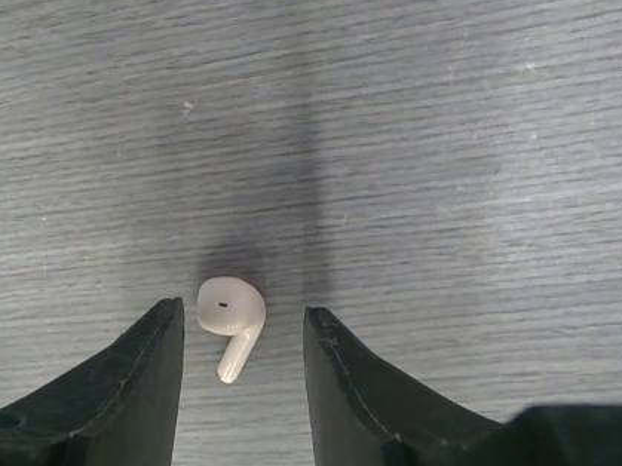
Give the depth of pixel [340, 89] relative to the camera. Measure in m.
0.14m

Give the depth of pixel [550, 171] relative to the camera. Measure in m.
0.15m

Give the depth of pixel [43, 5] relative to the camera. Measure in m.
0.14m

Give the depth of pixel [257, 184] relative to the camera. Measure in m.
0.15m

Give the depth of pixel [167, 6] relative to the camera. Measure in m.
0.14m

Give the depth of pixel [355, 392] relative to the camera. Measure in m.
0.09m

